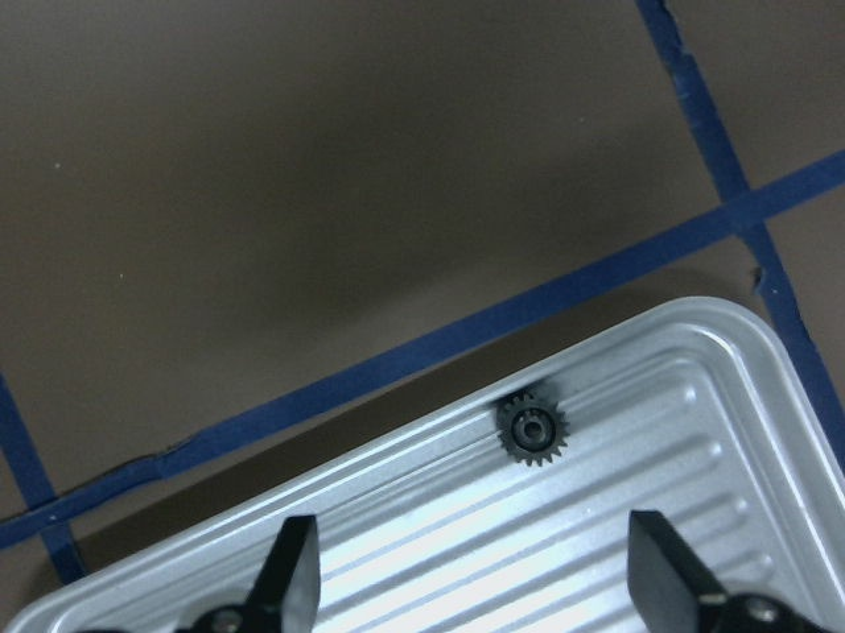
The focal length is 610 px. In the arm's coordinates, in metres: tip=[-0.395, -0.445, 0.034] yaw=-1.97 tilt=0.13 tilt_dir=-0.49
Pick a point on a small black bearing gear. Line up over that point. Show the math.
Small black bearing gear: at (532, 429)
Going straight down, the gripper lands at: (462, 502)
Offset right in the picture ≈ 0.021 m
Offset up in the picture ≈ 0.024 m
Picture right, in the arm's axes = (cos(yaw), sin(yaw)) = (cos(-1.97), sin(-1.97)) = (-0.389, -0.921)
Picture up, in the arm's axes = (-sin(yaw), cos(yaw)) = (0.921, -0.389)
Move = offset right × picture right + offset up × picture up = 0.021 × (-0.389, -0.921) + 0.024 × (0.921, -0.389) = (0.014, -0.029) m
Target = tip + move = (-0.395, -0.445) + (0.014, -0.029) = (-0.381, -0.474) m
Length of the move = √(0.014² + (-0.029)²) = 0.032 m
Lined up before moving (within 0.02 m)? 0.032 ≥ 0.02, so no
